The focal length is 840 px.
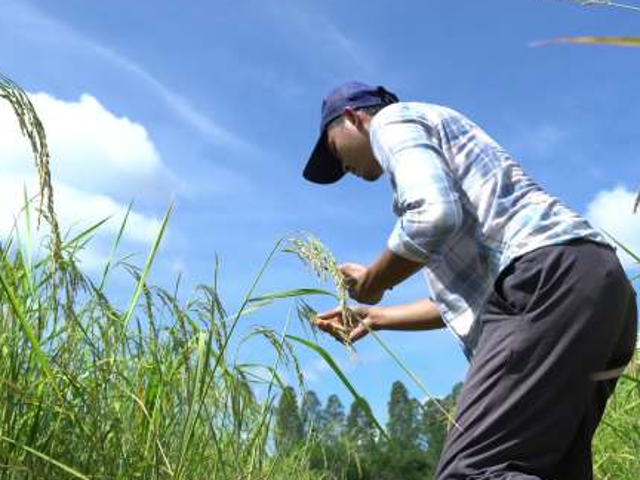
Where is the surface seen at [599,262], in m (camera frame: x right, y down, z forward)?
(0.62, 0.05, 1.85)

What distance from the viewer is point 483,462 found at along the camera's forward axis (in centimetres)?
182

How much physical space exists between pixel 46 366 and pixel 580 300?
3.64ft

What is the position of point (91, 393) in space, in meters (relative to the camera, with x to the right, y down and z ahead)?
(-0.45, 0.30, 1.68)

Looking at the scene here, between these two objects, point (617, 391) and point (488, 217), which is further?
point (617, 391)

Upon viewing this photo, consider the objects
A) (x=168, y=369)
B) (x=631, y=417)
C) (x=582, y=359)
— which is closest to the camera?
(x=582, y=359)

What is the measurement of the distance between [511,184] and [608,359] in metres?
0.48

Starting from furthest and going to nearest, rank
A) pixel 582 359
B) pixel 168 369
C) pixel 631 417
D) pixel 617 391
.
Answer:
1. pixel 617 391
2. pixel 631 417
3. pixel 168 369
4. pixel 582 359

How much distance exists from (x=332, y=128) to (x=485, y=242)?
0.64m

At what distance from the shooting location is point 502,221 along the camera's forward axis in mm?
1979

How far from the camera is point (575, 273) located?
1.82m

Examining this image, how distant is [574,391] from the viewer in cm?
183

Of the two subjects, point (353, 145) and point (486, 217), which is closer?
point (486, 217)

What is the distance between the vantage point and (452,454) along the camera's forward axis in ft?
6.19

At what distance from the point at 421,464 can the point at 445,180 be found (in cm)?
766

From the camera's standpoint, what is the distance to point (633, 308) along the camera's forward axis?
1976 millimetres

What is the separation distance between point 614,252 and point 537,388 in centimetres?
38

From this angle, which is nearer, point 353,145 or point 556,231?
point 556,231

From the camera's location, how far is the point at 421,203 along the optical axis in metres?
1.90

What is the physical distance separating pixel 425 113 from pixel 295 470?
2.19 m

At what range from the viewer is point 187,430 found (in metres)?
1.82

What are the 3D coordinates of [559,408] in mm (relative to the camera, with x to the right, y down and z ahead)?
(526, 370, 1826)

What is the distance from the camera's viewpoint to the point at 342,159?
248 cm
